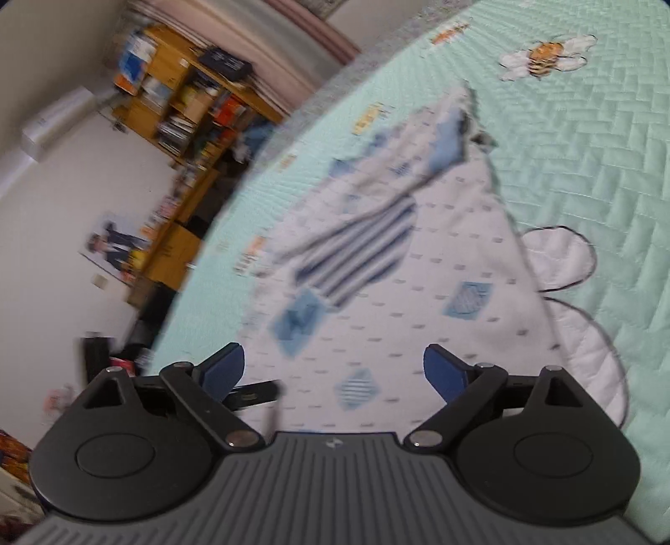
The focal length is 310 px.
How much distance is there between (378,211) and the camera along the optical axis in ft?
1.015

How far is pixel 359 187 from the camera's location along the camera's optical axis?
35.7 cm

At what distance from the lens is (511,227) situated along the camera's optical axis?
0.173 meters

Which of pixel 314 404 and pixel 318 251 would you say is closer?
pixel 314 404

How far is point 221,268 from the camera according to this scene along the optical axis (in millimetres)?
741

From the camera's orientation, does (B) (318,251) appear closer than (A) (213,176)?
Yes

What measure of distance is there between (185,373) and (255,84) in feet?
8.733

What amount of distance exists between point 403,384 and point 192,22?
9.531ft

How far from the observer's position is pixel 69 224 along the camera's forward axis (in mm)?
1628

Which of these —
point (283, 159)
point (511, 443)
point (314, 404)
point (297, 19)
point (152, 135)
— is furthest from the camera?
point (152, 135)

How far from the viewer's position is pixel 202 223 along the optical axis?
2.015m

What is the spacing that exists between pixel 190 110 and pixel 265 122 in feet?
2.191

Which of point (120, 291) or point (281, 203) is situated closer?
point (281, 203)

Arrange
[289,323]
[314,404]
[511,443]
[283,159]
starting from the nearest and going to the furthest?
[511,443]
[314,404]
[289,323]
[283,159]

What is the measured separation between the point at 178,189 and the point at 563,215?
263.6 centimetres

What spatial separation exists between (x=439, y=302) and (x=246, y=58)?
263.2 centimetres

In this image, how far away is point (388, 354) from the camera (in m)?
0.202

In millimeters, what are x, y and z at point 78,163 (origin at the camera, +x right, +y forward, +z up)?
(-2112, 1778, 901)

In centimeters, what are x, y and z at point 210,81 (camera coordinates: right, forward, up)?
(-100.7, 200.8, 153.2)

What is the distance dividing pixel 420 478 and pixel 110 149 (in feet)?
9.952

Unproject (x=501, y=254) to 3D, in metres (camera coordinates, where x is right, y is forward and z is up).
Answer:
(0.100, 0.171, 0.012)

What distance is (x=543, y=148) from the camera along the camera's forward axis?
18.5cm

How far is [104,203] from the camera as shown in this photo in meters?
1.889
